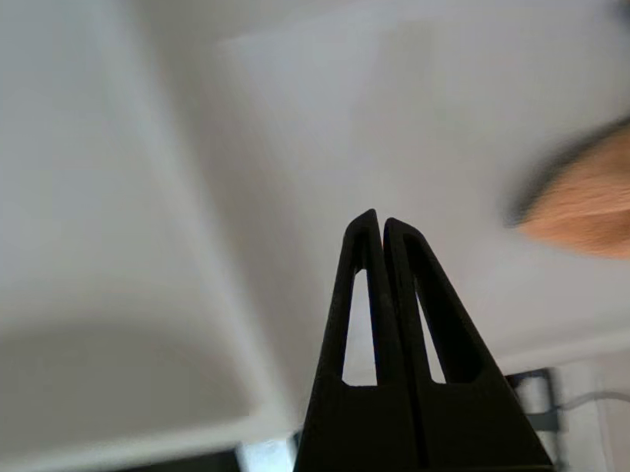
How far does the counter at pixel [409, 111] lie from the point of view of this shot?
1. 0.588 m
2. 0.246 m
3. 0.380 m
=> 2
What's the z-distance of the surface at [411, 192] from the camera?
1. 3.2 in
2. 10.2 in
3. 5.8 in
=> 2
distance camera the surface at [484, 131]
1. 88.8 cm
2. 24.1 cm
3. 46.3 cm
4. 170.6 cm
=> 2
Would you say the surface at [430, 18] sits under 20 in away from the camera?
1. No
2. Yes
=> 2
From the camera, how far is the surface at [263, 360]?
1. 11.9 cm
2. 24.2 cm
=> 2
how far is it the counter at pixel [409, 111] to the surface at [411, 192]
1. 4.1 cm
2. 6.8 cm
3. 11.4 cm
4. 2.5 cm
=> 1
